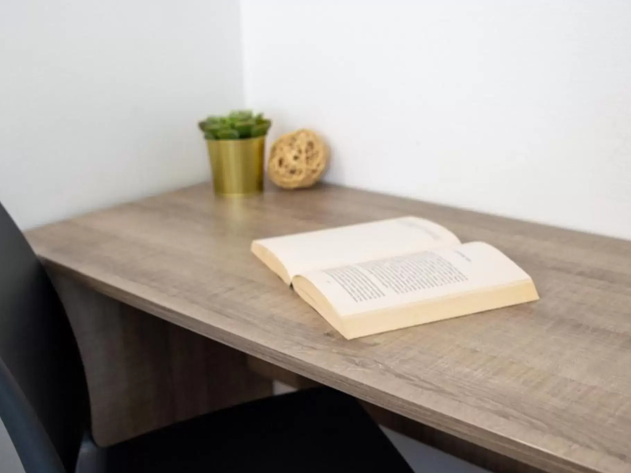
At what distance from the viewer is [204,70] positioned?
146 cm

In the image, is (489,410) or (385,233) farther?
(385,233)

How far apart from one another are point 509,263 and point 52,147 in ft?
2.37

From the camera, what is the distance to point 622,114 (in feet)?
3.48

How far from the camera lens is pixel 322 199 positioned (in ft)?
4.42

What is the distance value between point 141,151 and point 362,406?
589 millimetres

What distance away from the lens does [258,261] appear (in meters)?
1.07

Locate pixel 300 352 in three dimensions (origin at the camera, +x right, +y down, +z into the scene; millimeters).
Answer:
(-15, 115, 807)

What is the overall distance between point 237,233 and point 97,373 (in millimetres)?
322

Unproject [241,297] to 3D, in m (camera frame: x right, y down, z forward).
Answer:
(-0.09, 0.07, 0.95)

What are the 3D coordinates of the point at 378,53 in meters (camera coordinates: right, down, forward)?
(0.10, -0.29, 1.32)

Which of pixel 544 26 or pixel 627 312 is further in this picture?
pixel 544 26

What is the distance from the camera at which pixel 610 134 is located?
1080 millimetres

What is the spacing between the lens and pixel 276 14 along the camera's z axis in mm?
1452

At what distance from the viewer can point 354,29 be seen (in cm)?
134

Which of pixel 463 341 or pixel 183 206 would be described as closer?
pixel 463 341

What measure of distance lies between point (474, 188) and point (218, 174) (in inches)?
16.6

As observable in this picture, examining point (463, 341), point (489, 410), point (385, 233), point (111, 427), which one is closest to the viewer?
point (489, 410)

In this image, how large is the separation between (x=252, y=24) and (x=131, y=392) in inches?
27.2

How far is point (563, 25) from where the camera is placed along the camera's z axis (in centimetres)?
109

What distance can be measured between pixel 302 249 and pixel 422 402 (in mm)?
376

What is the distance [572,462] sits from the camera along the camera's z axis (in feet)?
2.03

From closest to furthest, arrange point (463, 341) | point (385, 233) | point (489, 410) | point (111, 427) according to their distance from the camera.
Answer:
point (489, 410)
point (463, 341)
point (385, 233)
point (111, 427)
